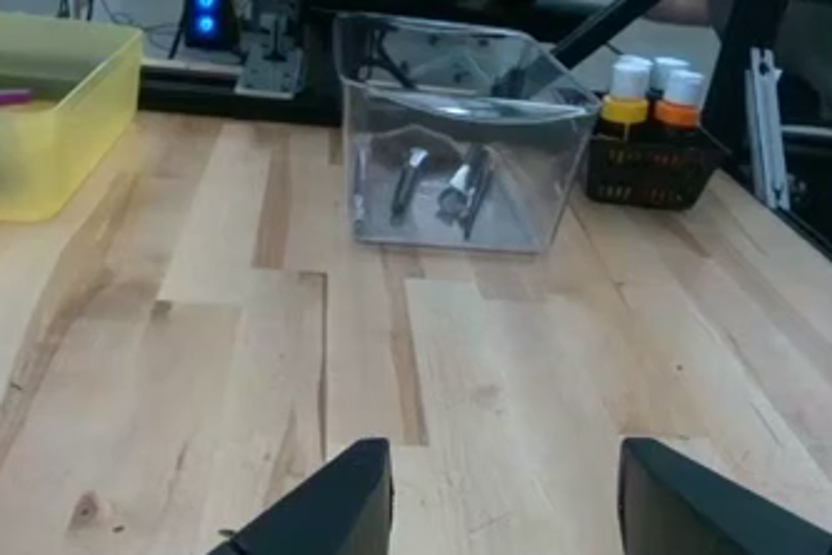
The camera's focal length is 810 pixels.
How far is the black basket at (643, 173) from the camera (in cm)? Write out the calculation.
Real span: about 5.1 cm
Edge pixels: (655, 143), (655, 208)
Span in the image = 208 - 143 = 65 px
Distance from the camera = focal length * real span / span in the image = 810 * 5.1 / 65 = 63.6 cm
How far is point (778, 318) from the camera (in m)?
0.489
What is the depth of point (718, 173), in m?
0.735
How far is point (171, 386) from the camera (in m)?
0.353
